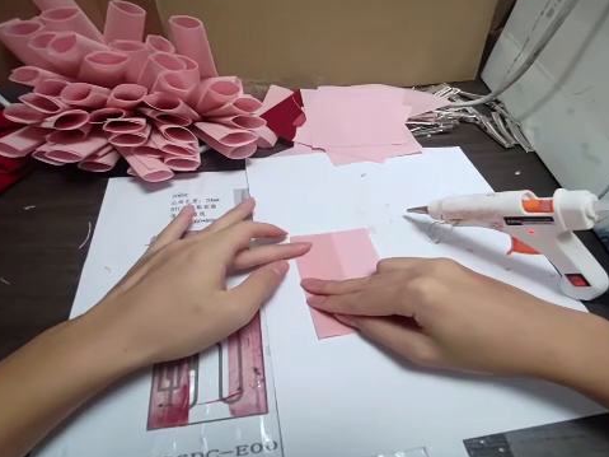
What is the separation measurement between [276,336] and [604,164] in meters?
0.295

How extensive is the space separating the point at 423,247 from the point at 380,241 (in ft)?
0.107

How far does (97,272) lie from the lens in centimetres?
28.8

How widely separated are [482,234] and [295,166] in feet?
0.576

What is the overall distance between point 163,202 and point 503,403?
29.6 centimetres

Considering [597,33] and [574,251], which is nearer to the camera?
[574,251]

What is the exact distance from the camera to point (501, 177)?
14.16 inches

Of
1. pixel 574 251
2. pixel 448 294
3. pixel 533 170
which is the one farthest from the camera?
pixel 533 170

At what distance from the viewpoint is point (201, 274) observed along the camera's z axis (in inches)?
8.91

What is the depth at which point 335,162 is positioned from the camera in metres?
0.367

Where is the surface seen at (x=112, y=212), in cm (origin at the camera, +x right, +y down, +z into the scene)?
(-15.0, -1.7, 32.8)

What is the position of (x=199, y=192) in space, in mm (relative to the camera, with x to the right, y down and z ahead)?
(-88, -40, 345)

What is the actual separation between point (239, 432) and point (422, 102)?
1.286 ft

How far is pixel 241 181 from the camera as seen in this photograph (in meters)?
0.355

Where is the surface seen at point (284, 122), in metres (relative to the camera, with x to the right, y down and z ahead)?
(-0.020, -0.139, 0.395)

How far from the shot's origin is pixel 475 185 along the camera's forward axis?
0.351 m

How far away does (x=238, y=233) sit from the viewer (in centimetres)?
25.2

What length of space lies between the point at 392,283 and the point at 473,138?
0.899 feet

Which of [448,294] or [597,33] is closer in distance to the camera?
[448,294]

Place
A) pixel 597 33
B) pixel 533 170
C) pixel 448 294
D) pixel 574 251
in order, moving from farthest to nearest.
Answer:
pixel 533 170
pixel 597 33
pixel 574 251
pixel 448 294

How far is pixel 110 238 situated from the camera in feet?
1.018

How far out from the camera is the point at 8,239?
1.011ft
